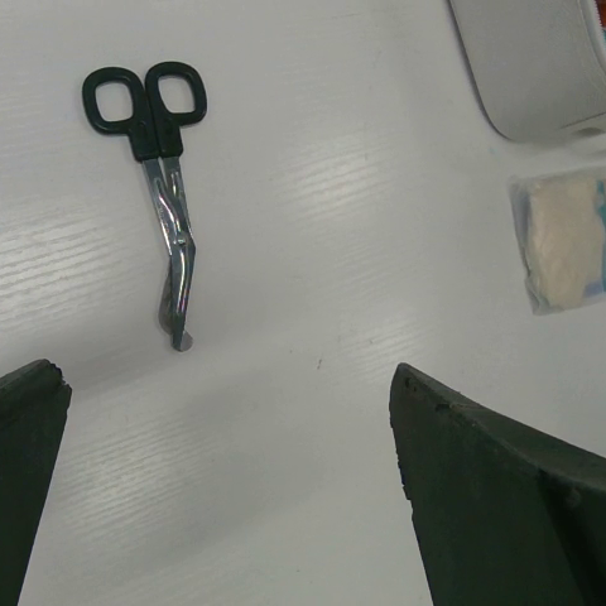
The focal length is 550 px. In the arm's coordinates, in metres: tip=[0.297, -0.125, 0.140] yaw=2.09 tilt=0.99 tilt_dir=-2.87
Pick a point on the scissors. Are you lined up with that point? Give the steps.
Scissors: at (150, 126)
Going straight down, the gripper lands at: (140, 356)
Offset right in the picture ≈ 0.002 m
Offset up in the picture ≈ 0.115 m
Picture right, in the arm's axes = (cos(yaw), sin(yaw)) = (cos(2.09), sin(2.09)) = (-0.496, 0.868)
Picture up, in the arm's axes = (-sin(yaw), cos(yaw)) = (-0.868, -0.496)
Move = offset right · picture right + offset up · picture up = 0.002 · (-0.496, 0.868) + 0.115 · (-0.868, -0.496) = (-0.101, -0.055) m
Target = tip + move = (0.297, -0.125) + (-0.101, -0.055) = (0.196, -0.180) m
Distance to move = √((-0.101)² + (-0.055)²) = 0.115 m
Lined up (within 0.02 m)? 0.115 ≥ 0.02, so no
